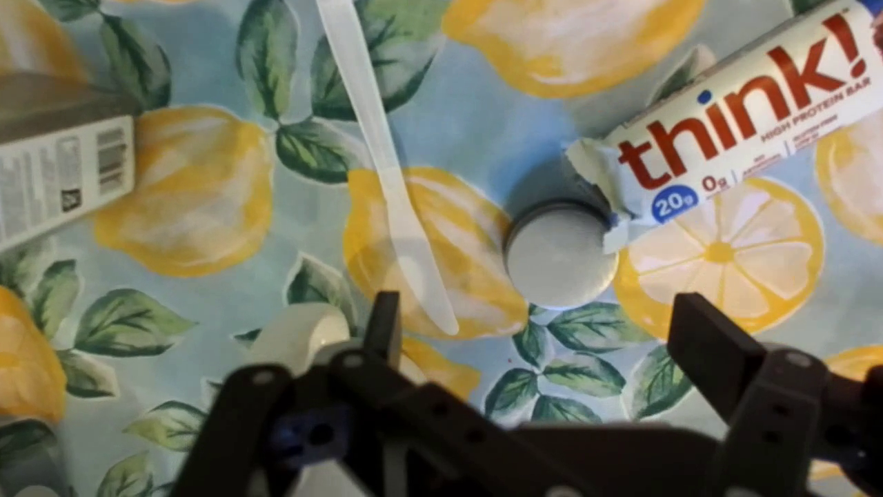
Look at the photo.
Input: Scanning the photo bottom row first and moving up, which gets encountered earlier, the protein bar or the lid?
Output: the lid
Input: Viewed upside down, would the lid look lower in the photo than the protein bar?
Output: no
Input: Sweeping your eyes across from the right edge, would the protein bar be seen after or before the midpoint?
Output: before
Input: Which side of the protein bar needs a block so the lid can't slide sideways into it, left or right, from the camera's view?
Output: left
